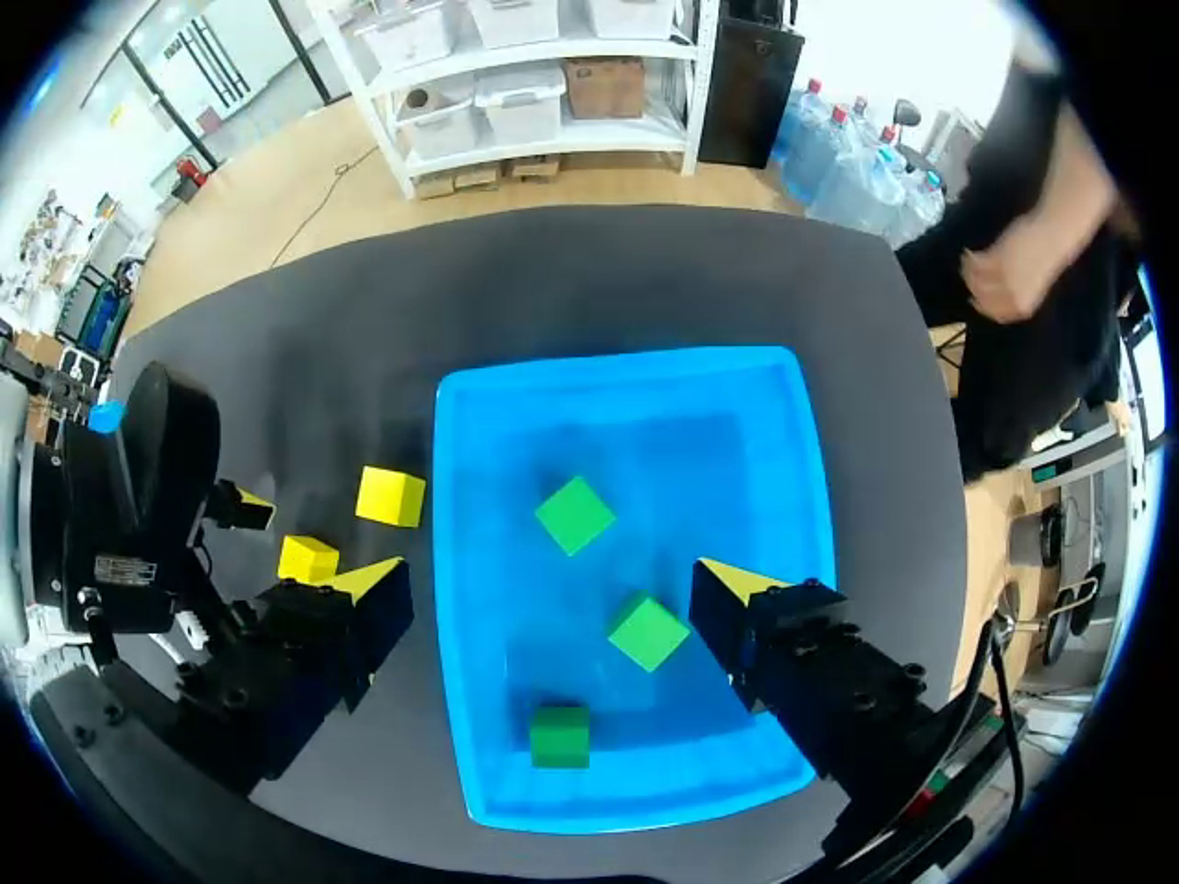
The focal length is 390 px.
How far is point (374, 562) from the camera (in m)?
0.221
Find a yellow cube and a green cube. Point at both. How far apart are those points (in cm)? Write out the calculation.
Yellow cube: pixel (391, 498), depth ≈ 20.1 cm
Green cube: pixel (575, 514), depth ≈ 18.2 cm
Gap across the image ≈ 10.2 cm
Depth gap = 20.1 − 18.2 = 1.9 cm
Distance = √(gap across the image² + depth gap²) = √(10.2² + 1.9²) = 10.4 cm
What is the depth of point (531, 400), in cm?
18.3
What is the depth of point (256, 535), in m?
0.233
